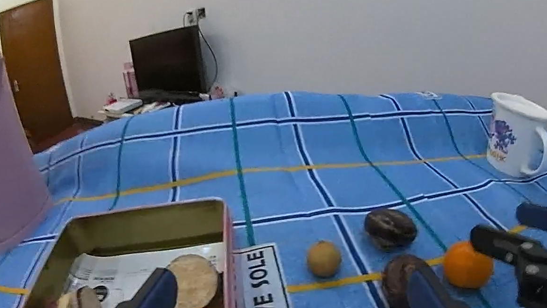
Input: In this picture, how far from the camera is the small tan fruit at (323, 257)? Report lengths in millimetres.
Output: Maybe 198 millimetres.
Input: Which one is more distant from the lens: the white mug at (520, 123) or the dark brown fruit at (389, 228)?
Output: The more distant is the white mug.
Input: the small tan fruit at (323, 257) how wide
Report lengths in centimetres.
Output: Roughly 2.5 centimetres.
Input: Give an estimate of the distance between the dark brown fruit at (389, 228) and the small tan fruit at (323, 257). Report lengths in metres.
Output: I'd say 0.055 metres.
